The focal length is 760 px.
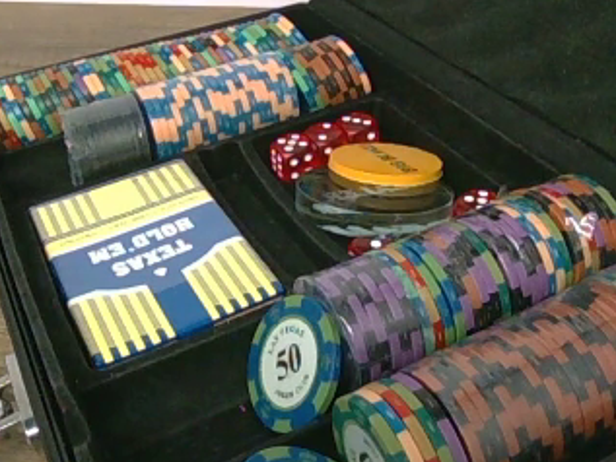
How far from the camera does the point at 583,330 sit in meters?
0.214

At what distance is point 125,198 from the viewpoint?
29.5 cm

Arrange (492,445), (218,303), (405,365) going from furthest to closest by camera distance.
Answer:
(218,303) → (405,365) → (492,445)

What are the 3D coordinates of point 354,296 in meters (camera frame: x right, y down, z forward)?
(0.013, 0.018, 0.225)

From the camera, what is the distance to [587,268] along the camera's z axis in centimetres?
25.2

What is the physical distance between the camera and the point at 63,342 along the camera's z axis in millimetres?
240

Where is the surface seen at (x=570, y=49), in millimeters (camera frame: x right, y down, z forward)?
(106, -74, 309)

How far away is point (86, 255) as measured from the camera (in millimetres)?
270

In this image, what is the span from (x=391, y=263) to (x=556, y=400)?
60mm

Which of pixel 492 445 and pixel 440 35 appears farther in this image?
pixel 440 35

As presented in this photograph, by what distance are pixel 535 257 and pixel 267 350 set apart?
0.290 feet

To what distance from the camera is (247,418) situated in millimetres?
239

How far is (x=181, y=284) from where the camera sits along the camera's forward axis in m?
0.258

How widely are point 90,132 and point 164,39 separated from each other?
9.5cm

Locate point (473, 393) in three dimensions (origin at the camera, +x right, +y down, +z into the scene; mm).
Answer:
(41, 40, 198)

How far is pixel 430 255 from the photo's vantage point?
0.238 meters

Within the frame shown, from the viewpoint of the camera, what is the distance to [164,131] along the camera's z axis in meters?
0.316

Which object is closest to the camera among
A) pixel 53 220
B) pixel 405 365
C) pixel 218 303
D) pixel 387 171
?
pixel 405 365

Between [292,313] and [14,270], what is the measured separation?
0.092 m

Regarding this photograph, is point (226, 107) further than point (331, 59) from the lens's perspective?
No

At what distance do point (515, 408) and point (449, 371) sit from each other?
1.8cm

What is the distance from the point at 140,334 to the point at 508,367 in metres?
0.111

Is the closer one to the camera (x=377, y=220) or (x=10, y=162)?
(x=377, y=220)
